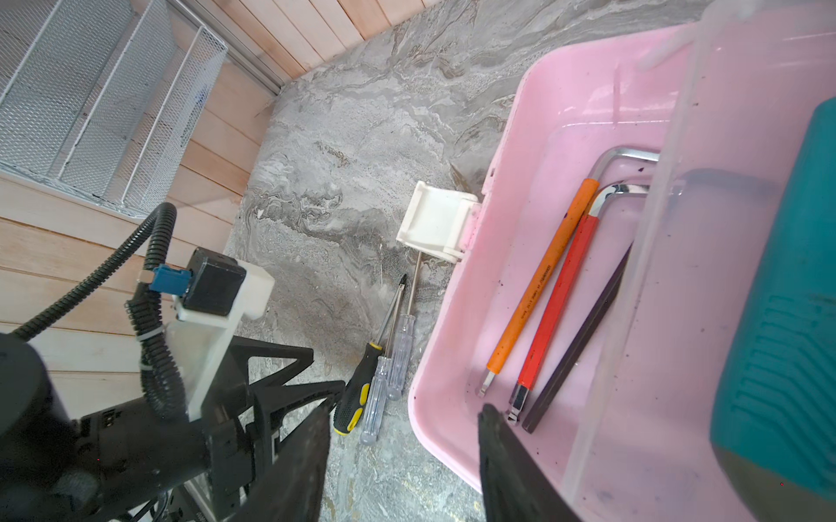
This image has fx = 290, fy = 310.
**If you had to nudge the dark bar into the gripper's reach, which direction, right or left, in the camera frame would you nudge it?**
Left

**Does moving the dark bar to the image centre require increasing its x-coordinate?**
No

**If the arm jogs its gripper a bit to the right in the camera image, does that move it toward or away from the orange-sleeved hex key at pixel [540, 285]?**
Toward

